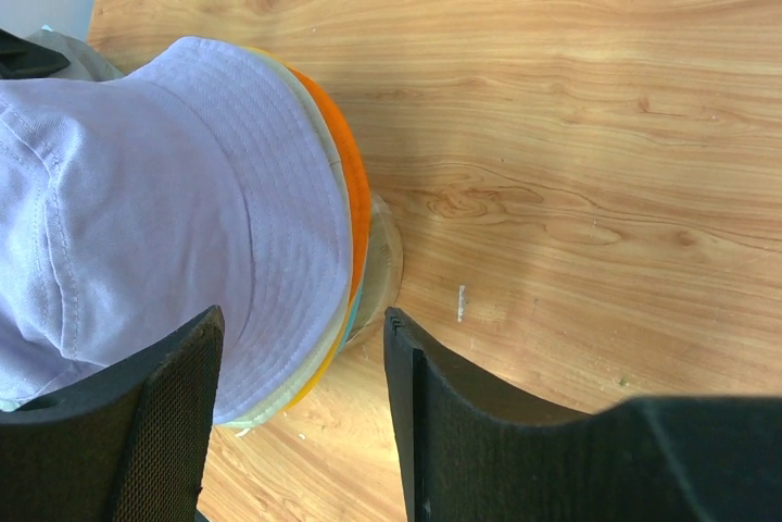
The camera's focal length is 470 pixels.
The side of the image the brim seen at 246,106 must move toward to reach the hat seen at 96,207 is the left.
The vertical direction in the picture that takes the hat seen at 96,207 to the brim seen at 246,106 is up.
